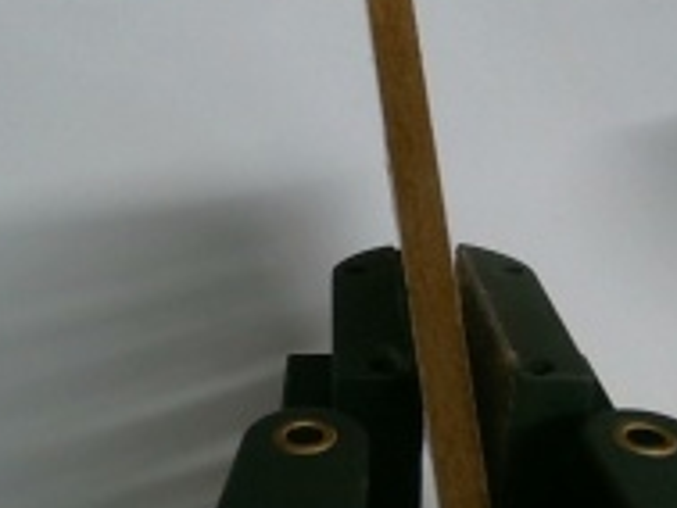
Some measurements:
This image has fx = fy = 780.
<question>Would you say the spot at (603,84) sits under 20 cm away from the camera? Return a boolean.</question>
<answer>false</answer>
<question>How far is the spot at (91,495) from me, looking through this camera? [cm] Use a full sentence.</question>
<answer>The range from the camera to the spot at (91,495) is 18.0 cm.</answer>
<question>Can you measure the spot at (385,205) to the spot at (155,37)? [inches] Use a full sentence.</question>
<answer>Taking depth into account, the spot at (385,205) and the spot at (155,37) are 3.7 in apart.</answer>
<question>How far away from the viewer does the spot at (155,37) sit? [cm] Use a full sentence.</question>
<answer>The distance from the camera to the spot at (155,37) is 25.6 cm.</answer>
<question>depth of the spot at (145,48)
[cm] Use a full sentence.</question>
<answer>Along the camera's viewing axis, the spot at (145,48) is 25.2 cm out.</answer>
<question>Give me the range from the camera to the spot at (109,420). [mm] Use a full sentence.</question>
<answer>The depth of the spot at (109,420) is 190 mm.</answer>
